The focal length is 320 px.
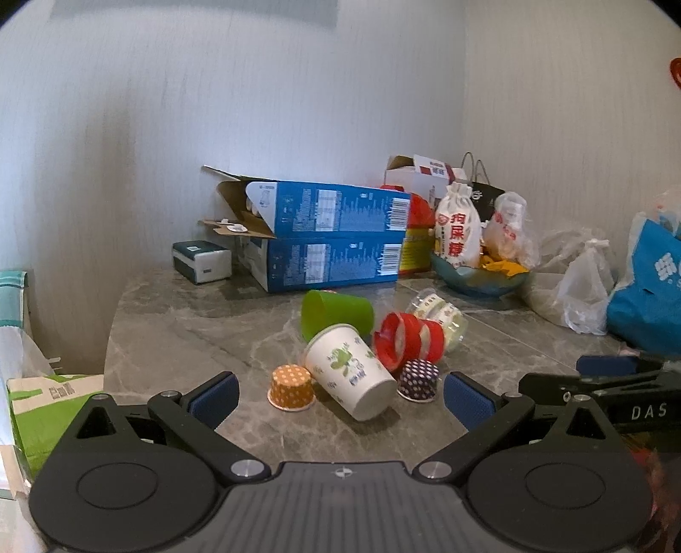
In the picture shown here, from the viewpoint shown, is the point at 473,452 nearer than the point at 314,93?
Yes

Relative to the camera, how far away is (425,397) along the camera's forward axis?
1.068 ft

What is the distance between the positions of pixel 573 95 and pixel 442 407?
1.066 m

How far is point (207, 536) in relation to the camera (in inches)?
1.51

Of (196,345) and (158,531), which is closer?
(158,531)

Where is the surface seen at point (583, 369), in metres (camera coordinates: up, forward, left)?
(-0.057, 0.208, -0.207)

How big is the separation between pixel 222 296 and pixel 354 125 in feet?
2.021

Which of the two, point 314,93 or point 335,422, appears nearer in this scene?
point 335,422

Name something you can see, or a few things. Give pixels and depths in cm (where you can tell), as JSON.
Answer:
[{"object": "blue bag", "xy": [651, 294]}, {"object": "grey marble table", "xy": [179, 332], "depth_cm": 41.3}, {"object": "small orange dotted cup", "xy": [292, 387], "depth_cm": 29.1}, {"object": "printed band", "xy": [439, 313]}, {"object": "green cup", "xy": [336, 311], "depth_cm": 39.2}, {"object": "red-banded clear cup", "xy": [409, 343]}]

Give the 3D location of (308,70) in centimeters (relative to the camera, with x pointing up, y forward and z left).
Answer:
(61.3, 67.7, 8.3)

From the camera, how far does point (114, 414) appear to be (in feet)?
0.233

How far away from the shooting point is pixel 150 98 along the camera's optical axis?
0.507 meters

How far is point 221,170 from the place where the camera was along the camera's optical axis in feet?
2.209

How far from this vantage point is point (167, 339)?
1.285ft

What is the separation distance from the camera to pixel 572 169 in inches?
29.02

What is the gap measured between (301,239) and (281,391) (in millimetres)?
342

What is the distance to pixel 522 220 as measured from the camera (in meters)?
0.583
